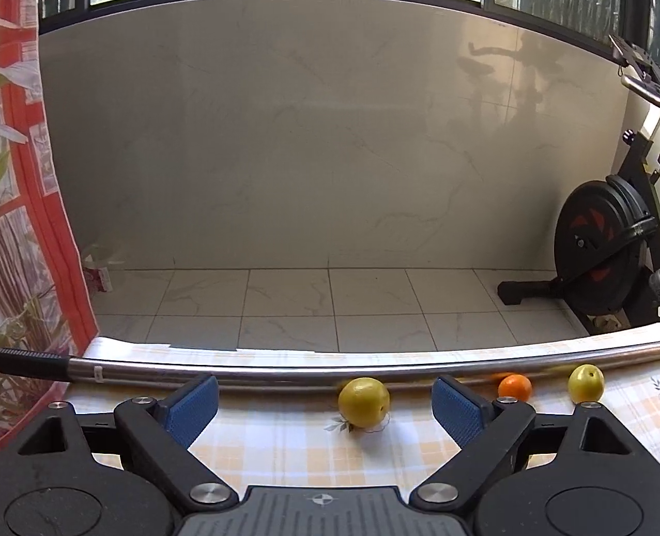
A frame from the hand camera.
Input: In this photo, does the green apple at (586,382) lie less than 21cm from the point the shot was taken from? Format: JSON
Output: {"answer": false}
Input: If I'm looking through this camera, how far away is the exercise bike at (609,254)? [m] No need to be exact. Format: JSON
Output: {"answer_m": 1.01}
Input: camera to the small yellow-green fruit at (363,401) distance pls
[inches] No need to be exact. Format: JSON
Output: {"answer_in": 13}
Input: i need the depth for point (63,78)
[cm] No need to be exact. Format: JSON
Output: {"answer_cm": 98}
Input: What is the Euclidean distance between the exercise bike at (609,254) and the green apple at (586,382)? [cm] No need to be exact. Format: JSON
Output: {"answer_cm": 92}
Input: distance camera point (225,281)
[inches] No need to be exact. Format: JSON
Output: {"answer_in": 54}
